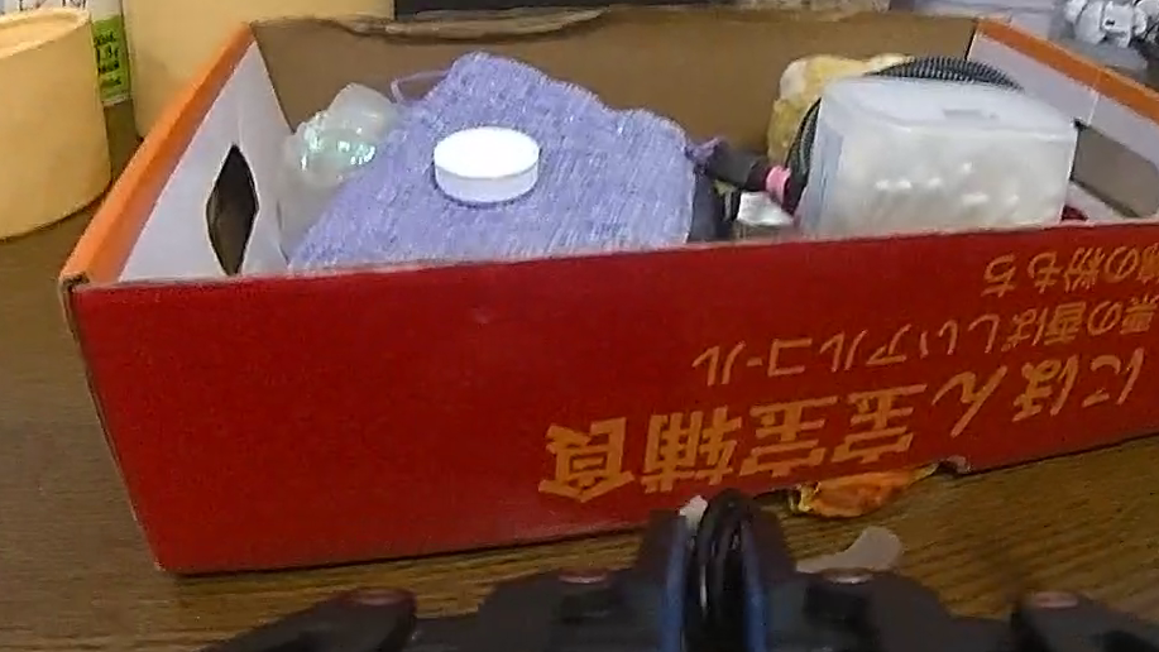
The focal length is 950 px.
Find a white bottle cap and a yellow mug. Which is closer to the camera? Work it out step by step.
White bottle cap: pixel (478, 163), depth ≈ 25.2 cm
Yellow mug: pixel (0, 101), depth ≈ 28.5 cm
Depths: 25.2 < 28.5
Closer to the camera: white bottle cap
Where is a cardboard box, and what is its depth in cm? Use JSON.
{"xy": [351, 415], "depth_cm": 16.6}
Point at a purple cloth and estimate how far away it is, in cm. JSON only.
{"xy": [611, 169], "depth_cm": 26.9}
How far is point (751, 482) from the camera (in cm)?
20.7
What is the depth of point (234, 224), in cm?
24.7
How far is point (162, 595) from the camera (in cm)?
17.3
